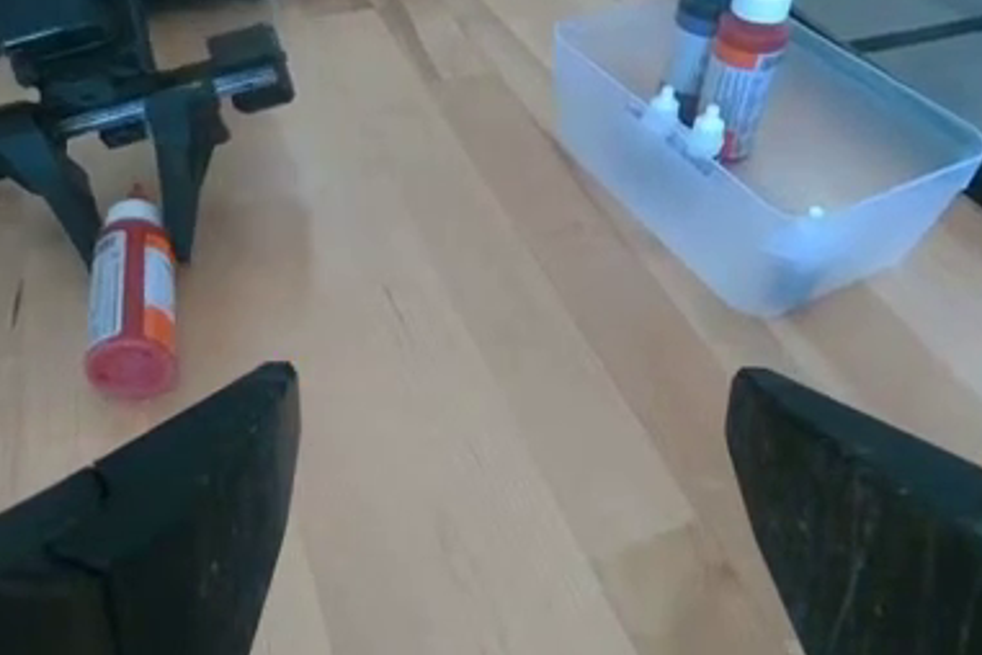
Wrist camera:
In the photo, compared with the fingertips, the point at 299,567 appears lower.
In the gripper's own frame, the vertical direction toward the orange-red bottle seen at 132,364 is down.
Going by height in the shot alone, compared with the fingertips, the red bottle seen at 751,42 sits higher.
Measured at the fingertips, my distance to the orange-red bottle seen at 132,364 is 26.5 cm.
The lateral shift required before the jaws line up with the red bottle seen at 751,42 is 14.9 cm right.
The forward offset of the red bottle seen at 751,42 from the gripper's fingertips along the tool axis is 34.4 cm.
